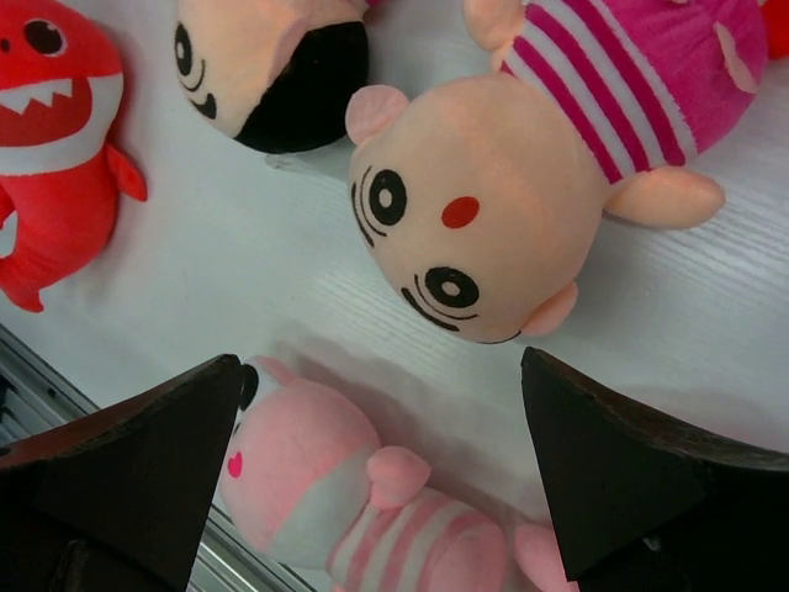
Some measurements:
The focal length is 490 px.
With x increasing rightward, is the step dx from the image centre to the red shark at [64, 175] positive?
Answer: No
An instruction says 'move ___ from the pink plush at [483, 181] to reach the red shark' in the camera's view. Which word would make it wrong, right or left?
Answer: Right
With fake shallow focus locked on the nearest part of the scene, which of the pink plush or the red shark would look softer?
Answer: The red shark
